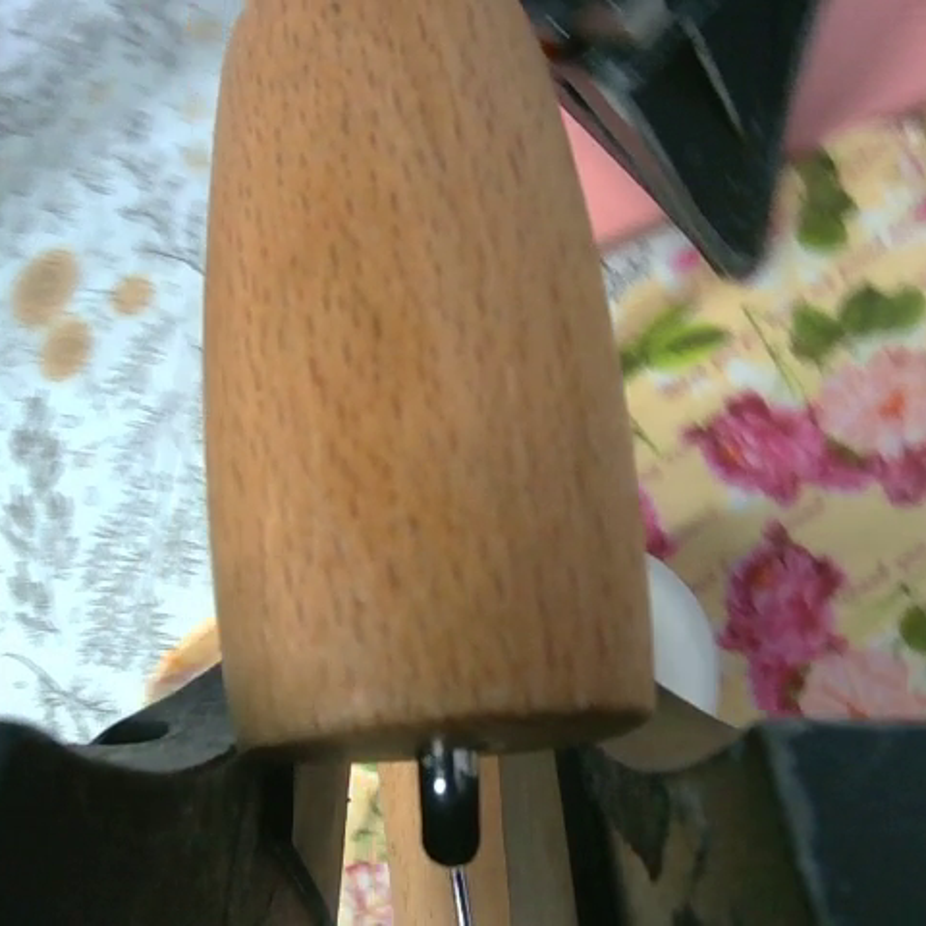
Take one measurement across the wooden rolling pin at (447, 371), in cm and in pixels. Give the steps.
Actual size ≈ 3.7 cm
Edge pixels: (206, 390), (615, 358)
Size in the image = √((615 - 206)² + (390 - 358)²) = 410 px
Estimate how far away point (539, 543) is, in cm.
6.5
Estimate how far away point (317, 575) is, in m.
0.064
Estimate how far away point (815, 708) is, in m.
0.209
